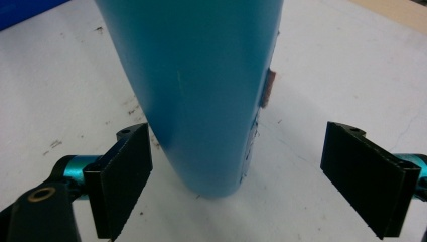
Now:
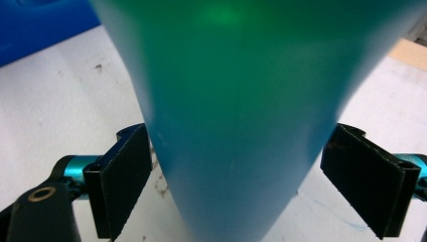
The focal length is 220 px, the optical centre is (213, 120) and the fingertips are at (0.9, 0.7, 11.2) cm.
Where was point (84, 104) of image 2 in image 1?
[86, 64]
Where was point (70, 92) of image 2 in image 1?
[73, 53]
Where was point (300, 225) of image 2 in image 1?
[282, 177]
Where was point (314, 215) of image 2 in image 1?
[297, 169]
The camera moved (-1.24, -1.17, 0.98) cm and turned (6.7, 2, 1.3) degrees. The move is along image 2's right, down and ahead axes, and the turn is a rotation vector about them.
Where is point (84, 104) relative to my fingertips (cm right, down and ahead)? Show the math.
Match in image 1: (86, 64)
Lens distortion: small
With the camera's turn undone = (86, 64) rotated by (-6.7, -2, -1.3) degrees = (78, 93)
Disparity in y = 93 - 104 = -11 px
Pixels from centre = 93 - 120 = -27 px
Depth = (focal length × move down - pixels from centre × move ahead) / disparity = (220 × (-1.17) - (-27) × 0.98) / (-11) = (-257.4 - (-26.46)) / (-11) = -230.94 / (-11) = 21.0 cm
Right of the camera ≈ -12.5 cm
Down from the camera ≈ -1.6 cm
From the fingertips = (right, down, depth) - fingertips = (-12.5, -1.6, 21.0) - (0.9, 0.7, 11.2) = (-13.4, -2.3, 9.8) cm
Between the fingers? no
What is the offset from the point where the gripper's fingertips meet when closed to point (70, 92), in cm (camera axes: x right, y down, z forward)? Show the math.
Match in image 1: (73, 53)
Lens distortion: small
With the camera's turn undone = (73, 53) rotated by (-6.7, -2, -1.3) degrees = (65, 82)
Disparity in y = 82 - 92 = -10 px
Pixels from centre = 82 - 120 = -38 px
Depth = (focal length × move down - pixels from centre × move ahead) / disparity = (220 × (-1.17) - (-38) × 0.98) / (-10) = (-257.4 - (-37.24)) / (-10) = -220.16 / (-10) = 22.0 cm
Right of the camera = (x - centre x) × depth / focal length = (70 - 213) × 22.0 / 220 = -14.3 cm
Down from the camera = (y - centre y) × depth / focal length = (92 - 120) × 22.0 / 220 = -2.8 cm
From the fingertips = (right, down, depth) - fingertips = (-14.3, -2.8, 22.0) - (0.9, 0.7, 11.2) = (-15.2, -3.5, 10.8) cm
Between the fingers? no
